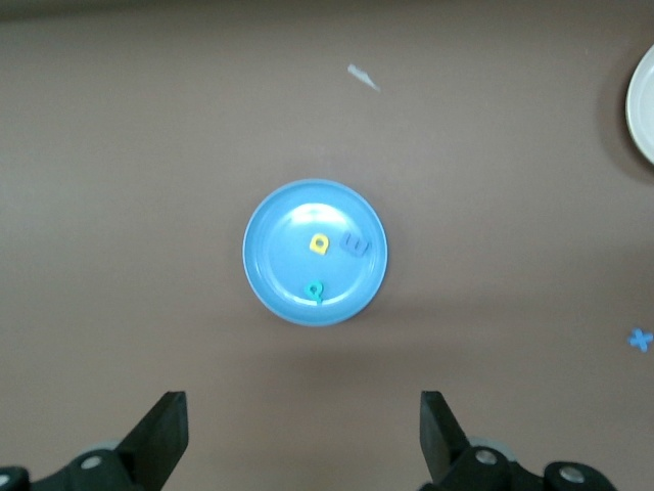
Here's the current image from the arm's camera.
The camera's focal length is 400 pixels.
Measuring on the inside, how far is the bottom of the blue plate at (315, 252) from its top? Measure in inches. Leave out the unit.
0.7
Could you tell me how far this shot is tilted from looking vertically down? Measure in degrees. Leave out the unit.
6
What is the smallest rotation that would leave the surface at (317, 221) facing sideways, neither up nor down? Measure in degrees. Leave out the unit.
89
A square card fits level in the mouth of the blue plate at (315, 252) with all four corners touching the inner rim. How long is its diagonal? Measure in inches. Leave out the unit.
7.3
